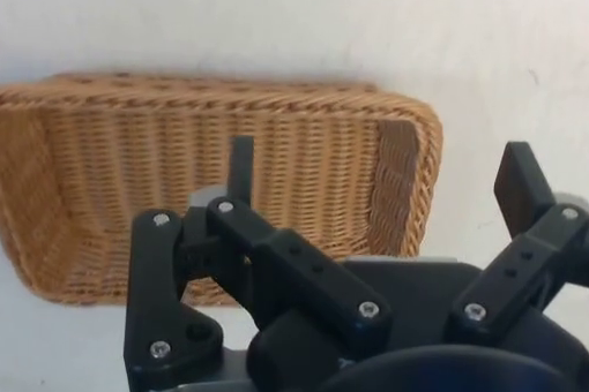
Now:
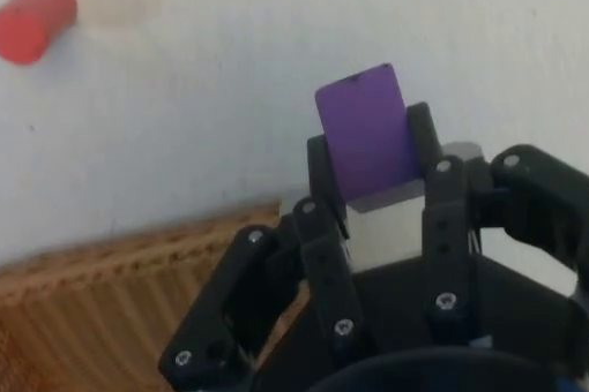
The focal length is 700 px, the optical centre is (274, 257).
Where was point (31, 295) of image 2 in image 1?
[133, 107]
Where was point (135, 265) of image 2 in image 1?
[251, 103]
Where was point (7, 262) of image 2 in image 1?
[75, 71]
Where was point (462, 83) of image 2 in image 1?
[573, 17]
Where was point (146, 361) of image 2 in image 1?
[178, 209]
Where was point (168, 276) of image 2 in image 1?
[241, 127]
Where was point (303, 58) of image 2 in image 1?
out of view
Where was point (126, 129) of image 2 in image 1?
out of view
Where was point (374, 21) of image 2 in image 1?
out of view
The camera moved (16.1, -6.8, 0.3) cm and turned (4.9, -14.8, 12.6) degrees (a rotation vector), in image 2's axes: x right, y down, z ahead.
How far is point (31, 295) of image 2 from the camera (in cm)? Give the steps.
Match in image 1: (133, 107)
Lens distortion: small
Corrected for the turn = (133, 107) rotated by (-4.9, 14.8, -12.6) degrees = (293, 185)
Shift in x = 293 − 31 = 262 px
Pixels from centre = 293 − 274 = 19 px
Depth = (focal length × move right − pixels from centre × move ahead) / shift = (700 × 16.1 − 19 × 0.3) / 262 = (11270 − 5.7) / 262 = 11264.3 / 262 = 43.0 cm
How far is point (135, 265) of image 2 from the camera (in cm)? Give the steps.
Match in image 1: (251, 103)
Lens distortion: small
Corrected for the turn = (251, 103) rotated by (-4.9, 14.8, -12.6) degrees = (405, 151)
Shift in x = 405 − 135 = 270 px
Pixels from centre = 405 − 274 = 131 px
Depth = (focal length × move right − pixels from centre × move ahead) / shift = (700 × 16.1 − 131 × 0.3) / 270 = (11270 − 39.3) / 270 = 11230.7 / 270 = 41.6 cm
